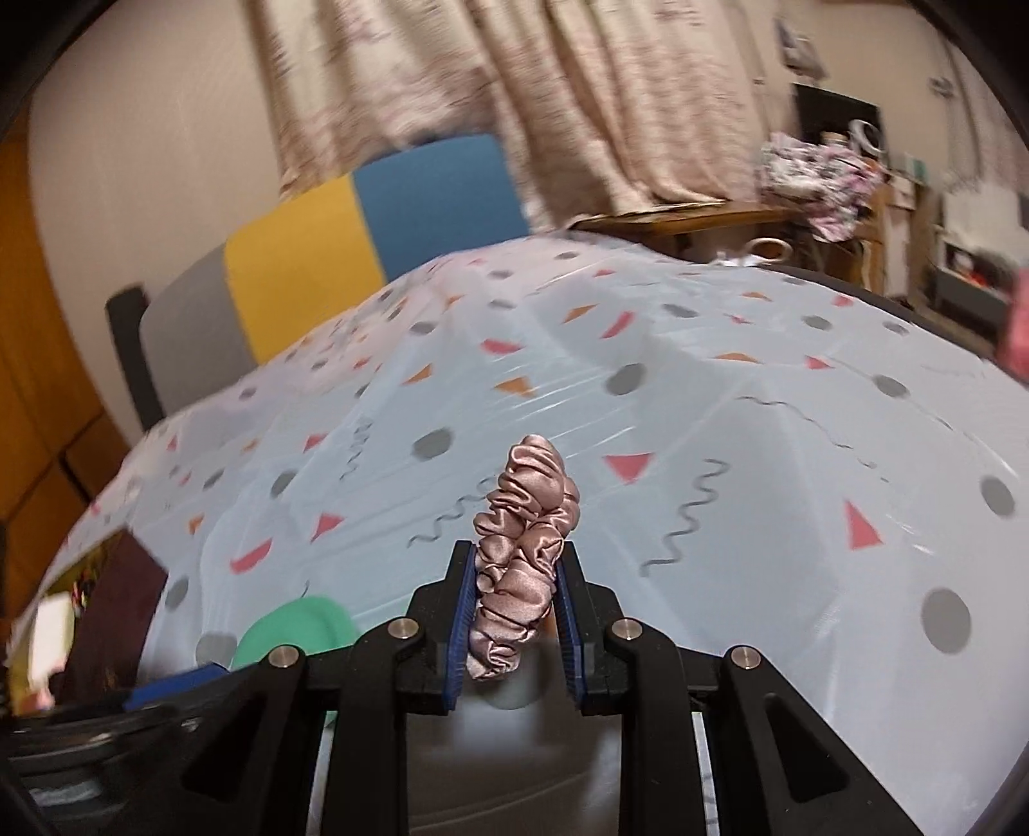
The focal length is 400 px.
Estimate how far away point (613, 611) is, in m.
0.086
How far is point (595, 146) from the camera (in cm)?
80.9
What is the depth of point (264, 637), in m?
0.128
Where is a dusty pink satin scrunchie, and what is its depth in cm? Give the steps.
Position in the image: (521, 546)
Edge pixels: (477, 548), (554, 573)
Span in pixels = sqrt((554 - 477)^2 + (573 - 548)^2) = 81 px
Actual span ≈ 2.3 cm
Distance from the camera = focal length * actual span / span in pixels = 400 * 2.3 / 81 = 11.4 cm
